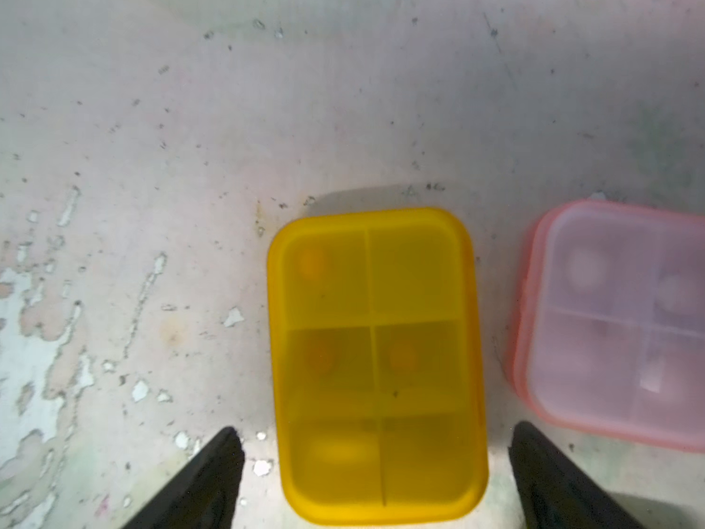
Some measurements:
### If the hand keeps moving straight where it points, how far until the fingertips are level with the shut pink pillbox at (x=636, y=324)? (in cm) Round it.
2 cm

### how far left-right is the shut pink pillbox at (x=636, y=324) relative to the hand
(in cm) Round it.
right 9 cm

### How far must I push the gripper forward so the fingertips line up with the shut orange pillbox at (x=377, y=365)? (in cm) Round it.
1 cm

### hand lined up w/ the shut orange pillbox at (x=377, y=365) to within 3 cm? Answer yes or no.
yes

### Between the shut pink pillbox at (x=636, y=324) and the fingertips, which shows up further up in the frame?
the shut pink pillbox at (x=636, y=324)

